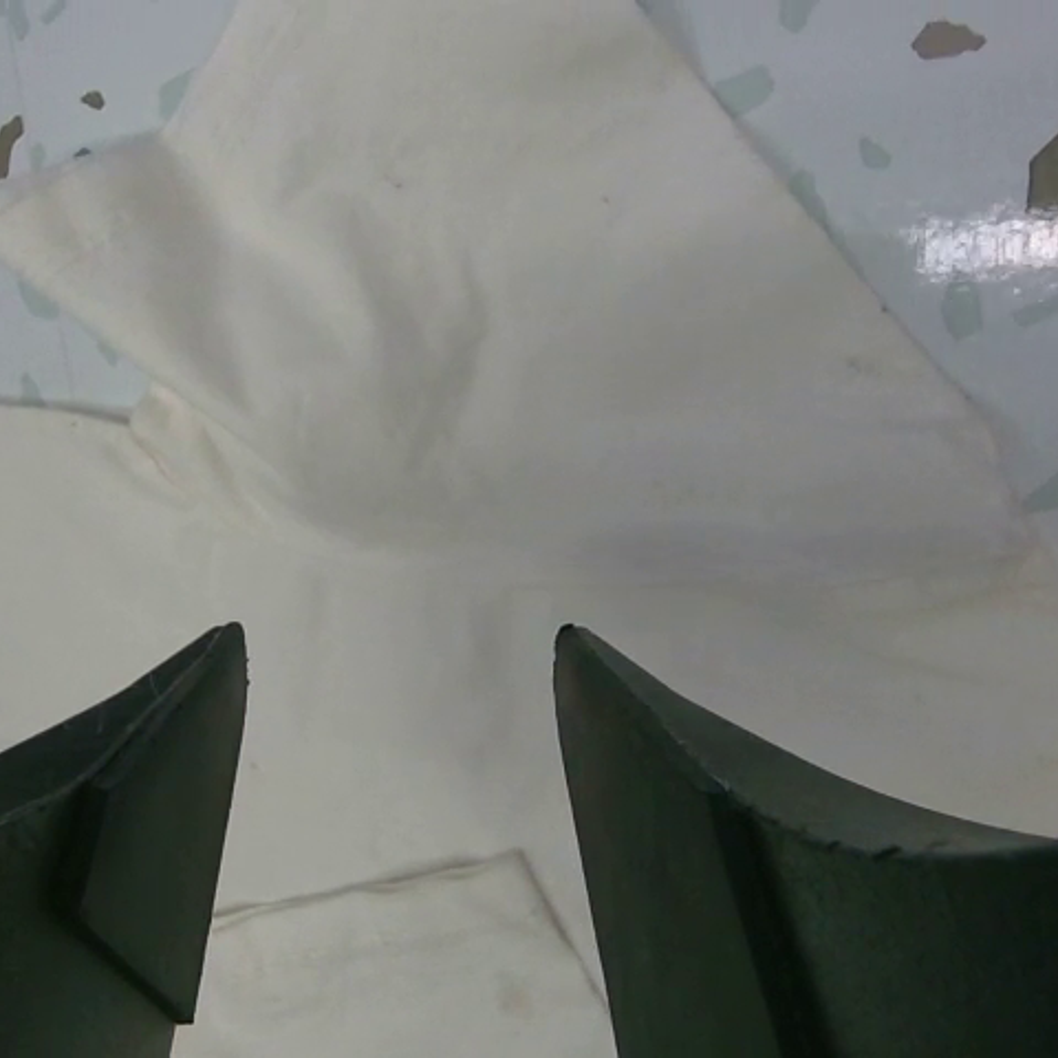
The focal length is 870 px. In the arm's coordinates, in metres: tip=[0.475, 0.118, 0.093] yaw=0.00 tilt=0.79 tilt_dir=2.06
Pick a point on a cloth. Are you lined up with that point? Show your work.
Cloth: pixel (448, 959)
Going straight down, the gripper lands at: (533, 560)
Gap right in the picture: about -0.024 m
Gap up in the picture: about -0.126 m
Picture right, in the arm's axes = (cos(yaw), sin(yaw)) = (cos(0.00), sin(0.00)) = (1.000, 0.000)
Picture up, in the arm's axes = (-sin(yaw), cos(yaw)) = (0.000, 1.000)
Move = gap right * picture right + gap up * picture up = -0.024 * (1.000, 0.000) + (-0.126) * (0.000, 1.000) = (-0.024, -0.126) m
Goal = tip + move = (0.475, 0.118) + (-0.024, -0.126) = (0.451, -0.008) m
Length of the move = sqrt((-0.024)^2 + (-0.126)^2) = 0.128 m
Lined up (within 0.02 m)? 0.128 >= 0.02, so no
